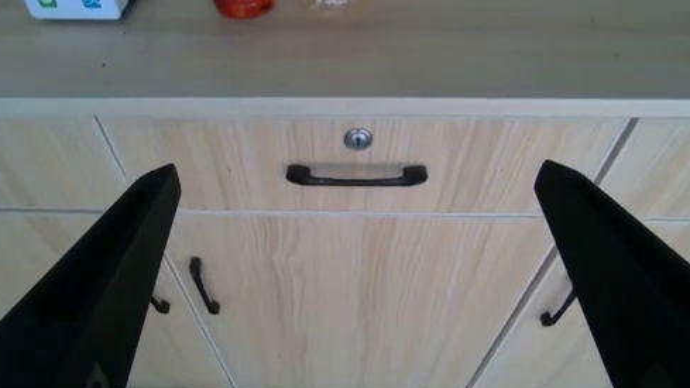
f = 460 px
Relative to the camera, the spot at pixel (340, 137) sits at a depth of 35.5cm.
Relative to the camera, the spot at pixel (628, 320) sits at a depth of 8.9cm.
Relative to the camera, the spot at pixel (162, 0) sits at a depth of 43.3cm.
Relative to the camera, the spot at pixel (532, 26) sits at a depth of 40.1cm.
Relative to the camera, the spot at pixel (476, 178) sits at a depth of 38.9cm.
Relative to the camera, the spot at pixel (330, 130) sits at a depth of 35.1cm.
